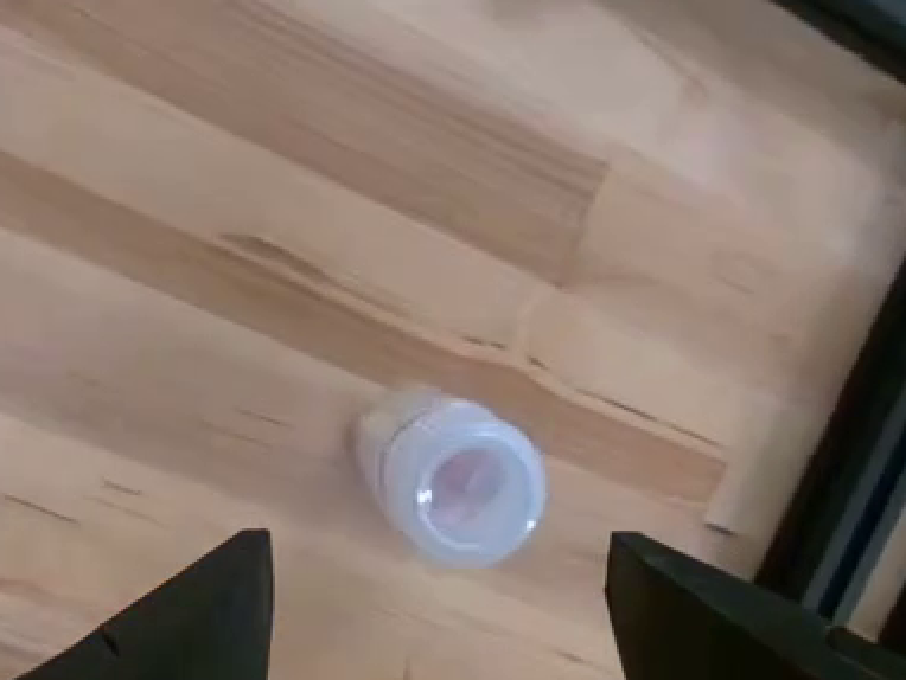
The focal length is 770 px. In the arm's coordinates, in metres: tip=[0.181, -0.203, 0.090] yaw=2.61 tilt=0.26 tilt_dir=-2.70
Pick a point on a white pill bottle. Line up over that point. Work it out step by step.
White pill bottle: pixel (451, 482)
Spot straight below the gripper: (360, 443)
Gap right in the image: about 0.013 m
Gap up in the image: about 0.000 m
Image right, in the arm's axes = (cos(yaw), sin(yaw)) = (cos(2.61), sin(2.61)) = (-0.862, 0.507)
Image up, in the arm's axes = (-sin(yaw), cos(yaw)) = (-0.507, -0.862)
Move = gap right * image right + gap up * image up = 0.013 * (-0.862, 0.507) + 0.000 * (-0.507, -0.862) = (-0.011, 0.007) m
New position = tip + move = (0.181, -0.203) + (-0.011, 0.007) = (0.170, -0.196) m
Length of the move = sqrt((-0.011)^2 + 0.007^2) = 0.013 m
Lined up to begin with (within 0.02 m)? 0.013 < 0.02, so yes
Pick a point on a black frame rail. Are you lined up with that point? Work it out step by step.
Black frame rail: pixel (890, 432)
Spot straight below the gripper: (360, 443)
Gap right in the image: about 0.155 m
Gap up in the image: about 0.002 m
Image right, in the arm's axes = (cos(yaw), sin(yaw)) = (cos(2.61), sin(2.61)) = (-0.862, 0.507)
Image up, in the arm's axes = (-sin(yaw), cos(yaw)) = (-0.507, -0.862)
Move = gap right * image right + gap up * image up = 0.155 * (-0.862, 0.507) + 0.002 * (-0.507, -0.862) = (-0.135, 0.077) m
New position = tip + move = (0.181, -0.203) + (-0.135, 0.077) = (0.046, -0.126) m
Length of the move = sqrt((-0.135)^2 + 0.077^2) = 0.155 m
Lined up (within 0.02 m)? 0.155 >= 0.02, so no
